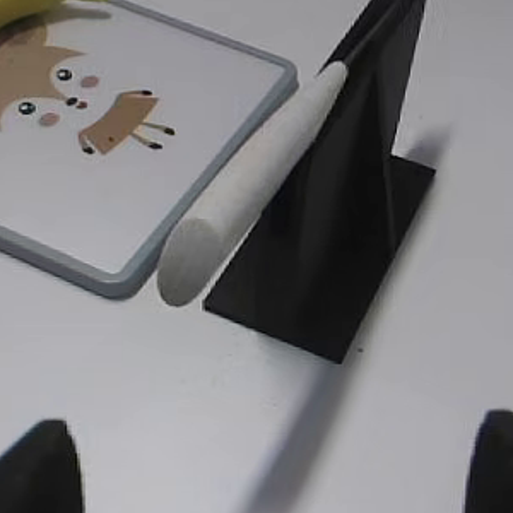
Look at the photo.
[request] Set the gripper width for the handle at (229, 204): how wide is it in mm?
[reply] ~19 millimeters
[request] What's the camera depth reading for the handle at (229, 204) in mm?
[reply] ~277 millimeters
